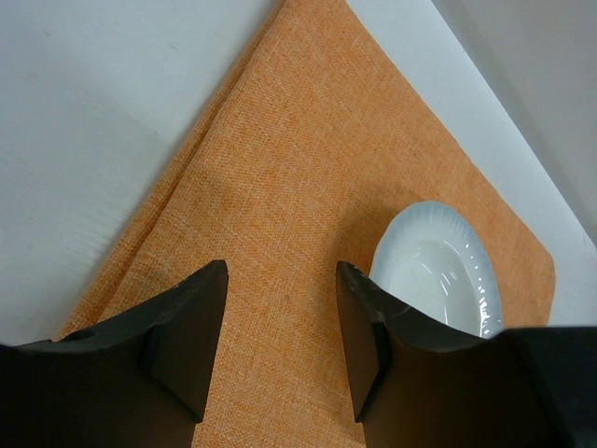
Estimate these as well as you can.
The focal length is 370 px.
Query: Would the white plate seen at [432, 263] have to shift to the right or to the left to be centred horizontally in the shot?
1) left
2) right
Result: 1) left
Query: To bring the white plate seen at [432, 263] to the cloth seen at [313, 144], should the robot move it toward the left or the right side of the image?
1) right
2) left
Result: 2) left
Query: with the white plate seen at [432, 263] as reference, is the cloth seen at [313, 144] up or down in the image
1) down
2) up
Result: 2) up
